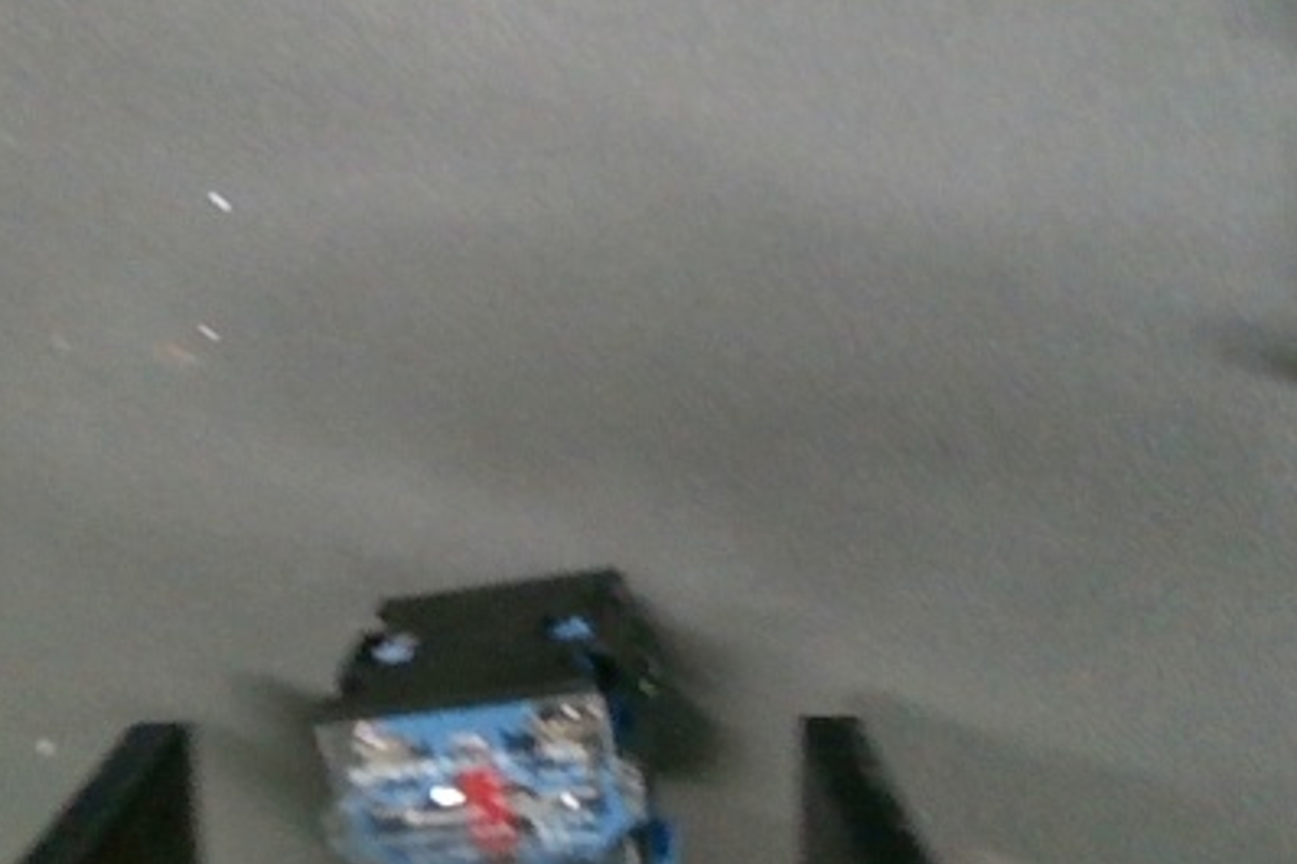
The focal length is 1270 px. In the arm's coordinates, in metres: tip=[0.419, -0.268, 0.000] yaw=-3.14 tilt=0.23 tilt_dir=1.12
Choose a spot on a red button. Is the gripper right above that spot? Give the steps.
Red button: at (496, 806)
Going straight down, the gripper lands at: (501, 821)
Gap right in the image: about 0.003 m
Gap up in the image: about 0.017 m
Image right, in the arm's axes = (cos(yaw), sin(yaw)) = (cos(-3.14), sin(-3.14)) = (-1.000, -0.002)
Image up, in the arm's axes = (-sin(yaw), cos(yaw)) = (0.002, -1.000)
Move = gap right * image right + gap up * image up = 0.003 * (-1.000, -0.002) + 0.017 * (0.002, -1.000) = (-0.003, -0.017) m
Goal = tip + move = (0.419, -0.268) + (-0.003, -0.017) = (0.416, -0.285) m
Length of the move = sqrt((-0.003)^2 + (-0.017)^2) = 0.017 m
Lined up (within 0.02 m)? 0.017 < 0.02, so yes
